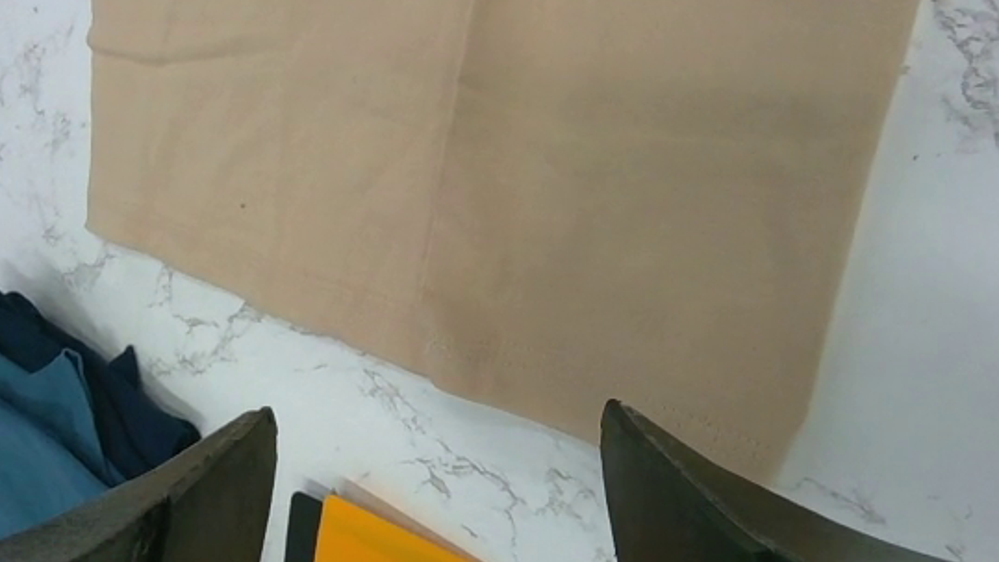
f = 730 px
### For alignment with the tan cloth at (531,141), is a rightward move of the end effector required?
yes

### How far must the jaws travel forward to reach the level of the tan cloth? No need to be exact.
0.11 metres

